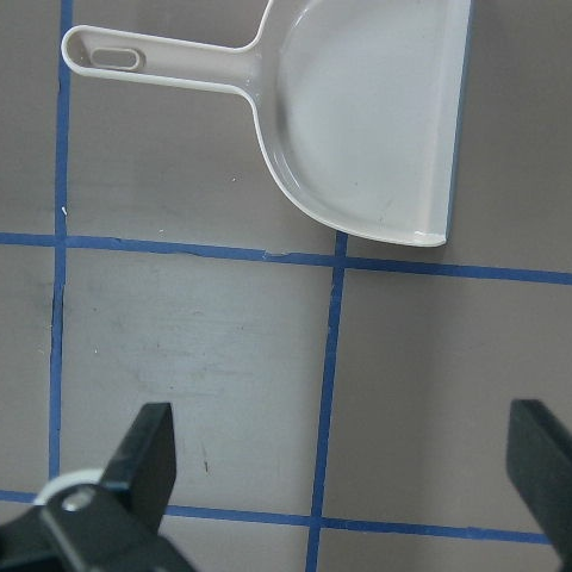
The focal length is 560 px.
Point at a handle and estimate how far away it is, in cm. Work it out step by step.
Location: (98, 53)
Endpoints: (62, 44), (257, 71)
Size in pixels = √((257 - 62)² + (71 - 44)²) = 197 px
Real size ≈ 15.9 cm
Distance = focal length × real size / size in pixels = 560 × 15.9 / 197 = 45.2 cm
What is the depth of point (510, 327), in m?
0.479
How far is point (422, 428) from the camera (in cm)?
49.2
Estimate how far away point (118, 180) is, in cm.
47.0
